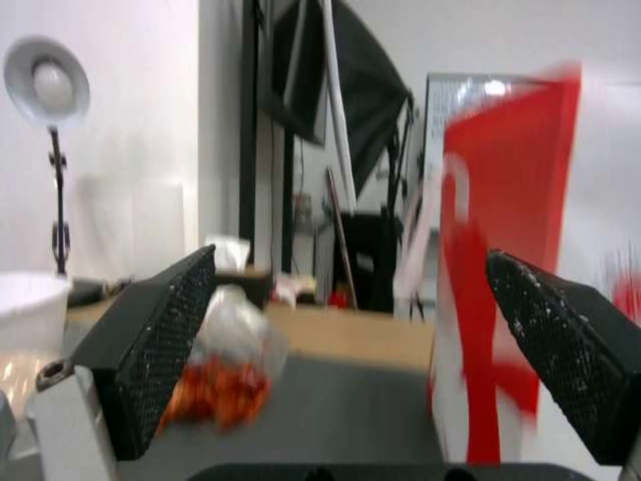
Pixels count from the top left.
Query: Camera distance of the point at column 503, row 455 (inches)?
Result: around 8.8 in
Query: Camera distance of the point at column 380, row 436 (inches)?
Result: around 16.2 in
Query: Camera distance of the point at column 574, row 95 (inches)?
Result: around 6.7 in
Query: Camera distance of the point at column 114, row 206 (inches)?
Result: around 36.3 in
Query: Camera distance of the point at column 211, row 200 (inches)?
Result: around 38.0 in
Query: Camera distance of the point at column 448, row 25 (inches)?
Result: around 97.4 in
